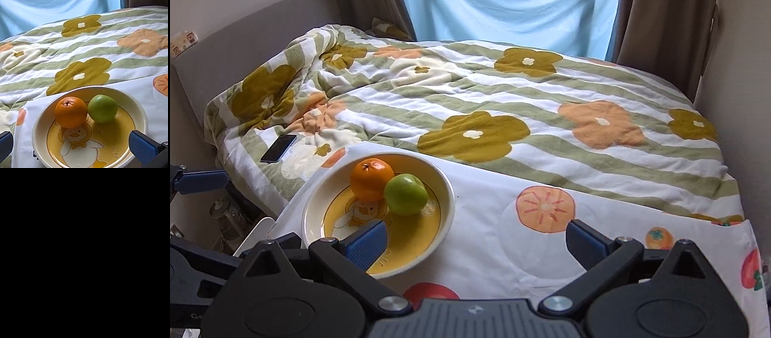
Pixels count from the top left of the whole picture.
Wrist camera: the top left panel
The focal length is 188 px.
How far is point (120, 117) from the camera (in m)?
0.34
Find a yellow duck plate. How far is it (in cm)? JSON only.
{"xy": [143, 117], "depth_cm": 29.7}
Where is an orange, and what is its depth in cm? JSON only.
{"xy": [70, 112], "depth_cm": 32.7}
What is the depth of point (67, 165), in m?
0.29
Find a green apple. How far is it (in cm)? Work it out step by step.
Location: (103, 108)
Edge pixels: (89, 102), (115, 115)
Size in pixels = √((115 - 89)² + (115 - 102)²) = 29 px
True size ≈ 5.2 cm
Distance from the camera = focal length · true size / size in pixels = 188 · 5.2 / 29 = 33.7 cm
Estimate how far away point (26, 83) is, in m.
0.86
